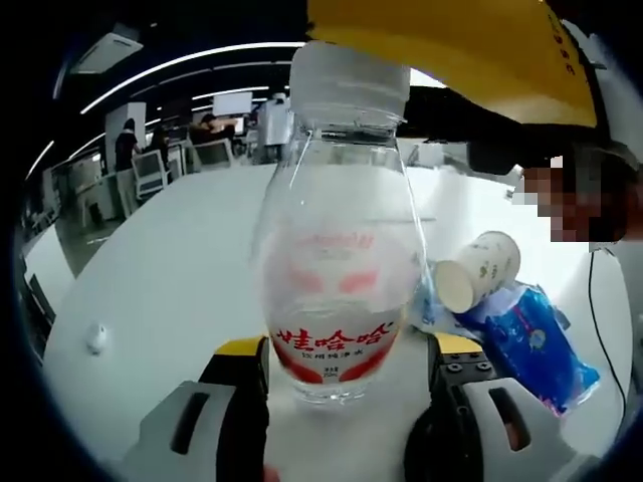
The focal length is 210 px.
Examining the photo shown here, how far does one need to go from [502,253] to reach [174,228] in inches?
19.45

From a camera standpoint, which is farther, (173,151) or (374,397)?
(173,151)

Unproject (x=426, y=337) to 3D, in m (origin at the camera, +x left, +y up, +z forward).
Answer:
(-0.078, -0.083, 0.171)

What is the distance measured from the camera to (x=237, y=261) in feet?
0.812

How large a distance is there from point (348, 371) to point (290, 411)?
84mm

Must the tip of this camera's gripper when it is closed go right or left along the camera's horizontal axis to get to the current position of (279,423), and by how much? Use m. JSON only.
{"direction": "left", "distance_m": 0.038}

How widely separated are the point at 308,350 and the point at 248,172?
0.776 m

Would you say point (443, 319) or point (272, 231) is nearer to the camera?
point (272, 231)

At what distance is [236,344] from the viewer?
0.090 metres

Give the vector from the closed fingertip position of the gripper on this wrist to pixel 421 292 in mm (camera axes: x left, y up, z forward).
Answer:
(-80, 7, 69)

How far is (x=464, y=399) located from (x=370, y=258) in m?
0.060

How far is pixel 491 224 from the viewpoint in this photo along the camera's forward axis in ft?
1.435

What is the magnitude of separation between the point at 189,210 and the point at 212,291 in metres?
0.300

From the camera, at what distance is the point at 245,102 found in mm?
2374

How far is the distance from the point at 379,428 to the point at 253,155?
3104 millimetres

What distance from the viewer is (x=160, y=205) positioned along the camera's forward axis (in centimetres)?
41.2

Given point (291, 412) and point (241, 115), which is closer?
point (291, 412)

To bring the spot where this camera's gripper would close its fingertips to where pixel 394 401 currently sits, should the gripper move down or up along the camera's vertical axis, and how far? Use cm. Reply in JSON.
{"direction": "down", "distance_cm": 6.0}

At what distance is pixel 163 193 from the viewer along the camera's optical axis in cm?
50.6

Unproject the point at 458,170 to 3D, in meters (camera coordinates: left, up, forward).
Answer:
(-1.331, 0.876, 2.046)

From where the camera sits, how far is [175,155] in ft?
7.581

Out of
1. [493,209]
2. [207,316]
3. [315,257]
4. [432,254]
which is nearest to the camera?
[315,257]

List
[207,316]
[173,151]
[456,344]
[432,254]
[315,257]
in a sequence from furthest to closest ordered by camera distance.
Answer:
[173,151]
[432,254]
[207,316]
[456,344]
[315,257]

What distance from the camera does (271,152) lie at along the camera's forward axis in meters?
2.418

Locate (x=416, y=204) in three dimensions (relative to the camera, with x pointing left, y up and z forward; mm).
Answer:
(-182, 104, 488)

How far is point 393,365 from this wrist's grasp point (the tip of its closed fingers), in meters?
0.067

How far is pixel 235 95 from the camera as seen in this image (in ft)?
7.370
